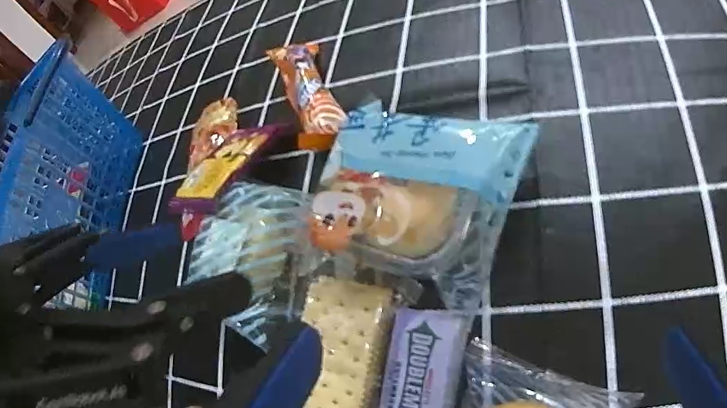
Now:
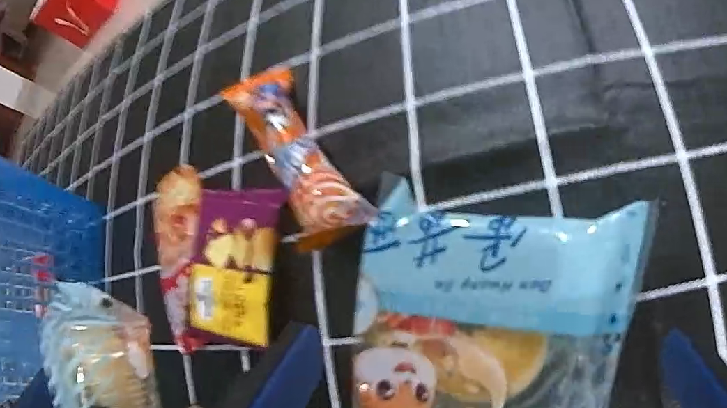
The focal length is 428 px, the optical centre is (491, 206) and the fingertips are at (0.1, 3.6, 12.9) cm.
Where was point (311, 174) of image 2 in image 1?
[319, 99]
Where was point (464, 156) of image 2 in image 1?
[428, 103]
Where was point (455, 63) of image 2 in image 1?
[436, 46]
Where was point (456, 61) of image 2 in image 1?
[437, 45]
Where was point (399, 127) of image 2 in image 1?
[388, 84]
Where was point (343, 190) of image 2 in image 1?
[338, 112]
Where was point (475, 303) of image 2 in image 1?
[403, 165]
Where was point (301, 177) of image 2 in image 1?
[312, 100]
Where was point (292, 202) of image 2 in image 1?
[302, 117]
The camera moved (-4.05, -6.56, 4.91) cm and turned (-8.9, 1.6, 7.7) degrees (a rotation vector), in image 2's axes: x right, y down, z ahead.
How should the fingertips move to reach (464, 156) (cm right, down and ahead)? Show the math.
In image 1: (428, 103)
Lens distortion: small
Corrected for the turn = (428, 103) rotated by (8.9, -1.6, -7.7) degrees = (394, 40)
Parallax in y = 40 - 156 = -116 px
Pixels from centre = 40 - 206 = -166 px
Depth = (focal length * move down - pixels from centre * move ahead) / parallax = (428 * (-6.56) - (-166) * 4.91) / (-116) = (-2807.68 - (-815.06)) / (-116) = -1992.62 / (-116) = 17.2 cm
Right of the camera = (x - centre x) * depth / focal length = (464 - 491) * 17.2 / 428 = -1.1 cm
Down from the camera = (y - centre y) * depth / focal length = (156 - 206) * 17.2 / 428 = -2.0 cm
From the fingertips = (right, down, depth) - fingertips = (-1.1, -2.0, 17.2) - (0.1, 3.6, 12.9) = (-1.2, -5.6, 4.3) cm
Is that point where the fingertips would close? no
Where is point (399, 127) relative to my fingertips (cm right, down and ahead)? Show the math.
In image 1: (388, 84)
Lens distortion: small
Corrected for the turn = (388, 84) rotated by (8.9, -1.6, -7.7) degrees = (348, 24)
Parallax in y = 24 - 127 = -103 px
Pixels from centre = 24 - 206 = -182 px
Depth = (focal length * move down - pixels from centre * move ahead) / parallax = (428 * (-6.56) - (-182) * 4.91) / (-103) = (-2807.68 - (-893.62)) / (-103) = -1914.06 / (-103) = 18.6 cm
Right of the camera = (x - centre x) * depth / focal length = (399 - 491) * 18.6 / 428 = -4.0 cm
Down from the camera = (y - centre y) * depth / focal length = (127 - 206) * 18.6 / 428 = -3.4 cm
From the fingertips = (right, down, depth) - fingertips = (-4.0, -3.4, 18.6) - (0.1, 3.6, 12.9) = (-4.1, -7.0, 5.7) cm
Is that point where the fingertips would close? no
